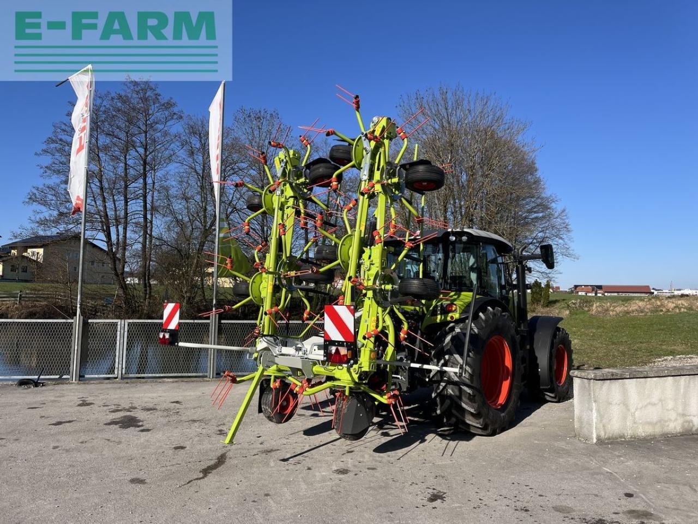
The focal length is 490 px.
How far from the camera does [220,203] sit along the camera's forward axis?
9.62m

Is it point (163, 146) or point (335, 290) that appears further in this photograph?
point (163, 146)

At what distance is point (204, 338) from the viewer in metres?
10.4

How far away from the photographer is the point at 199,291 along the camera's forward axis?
19.7 m

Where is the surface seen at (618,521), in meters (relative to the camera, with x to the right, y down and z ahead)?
(1.90, 1.83, 3.48)

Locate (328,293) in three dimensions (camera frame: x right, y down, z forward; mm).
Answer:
(-267, 417, 6438)

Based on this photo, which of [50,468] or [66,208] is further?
[66,208]

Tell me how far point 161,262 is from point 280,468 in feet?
56.8

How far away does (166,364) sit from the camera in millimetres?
9727

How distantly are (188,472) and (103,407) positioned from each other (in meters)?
3.44

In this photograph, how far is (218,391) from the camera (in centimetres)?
859

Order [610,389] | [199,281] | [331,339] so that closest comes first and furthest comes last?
[331,339] → [610,389] → [199,281]

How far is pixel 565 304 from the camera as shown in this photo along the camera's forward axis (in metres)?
29.5

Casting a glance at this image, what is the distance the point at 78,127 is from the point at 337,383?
8496mm

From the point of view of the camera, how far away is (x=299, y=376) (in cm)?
541

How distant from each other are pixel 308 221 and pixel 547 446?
3.62m

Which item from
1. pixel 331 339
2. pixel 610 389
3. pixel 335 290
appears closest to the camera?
pixel 331 339

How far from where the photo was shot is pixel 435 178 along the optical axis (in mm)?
5035

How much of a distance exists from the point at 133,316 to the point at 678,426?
56.2 ft

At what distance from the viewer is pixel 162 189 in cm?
2219

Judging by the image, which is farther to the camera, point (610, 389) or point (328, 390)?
point (328, 390)

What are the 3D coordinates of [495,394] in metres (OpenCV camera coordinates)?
(1.82, 1.64, 6.10)

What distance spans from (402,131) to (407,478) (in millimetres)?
3393
